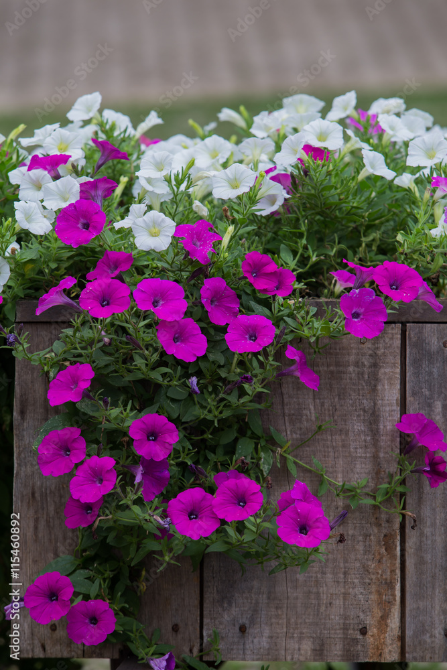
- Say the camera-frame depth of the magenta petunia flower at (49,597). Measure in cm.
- approximately 98.7cm
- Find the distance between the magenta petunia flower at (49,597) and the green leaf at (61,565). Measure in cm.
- approximately 5.0cm
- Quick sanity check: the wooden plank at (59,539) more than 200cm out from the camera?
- no
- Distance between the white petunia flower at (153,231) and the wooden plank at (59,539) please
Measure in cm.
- approximately 37.6cm
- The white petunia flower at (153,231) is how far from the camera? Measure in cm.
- approximately 100.2cm
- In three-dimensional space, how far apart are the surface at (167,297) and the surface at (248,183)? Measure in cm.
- approximately 17.6cm
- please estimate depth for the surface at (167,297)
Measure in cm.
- approximately 96.8cm
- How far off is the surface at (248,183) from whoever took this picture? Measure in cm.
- approximately 104.0cm
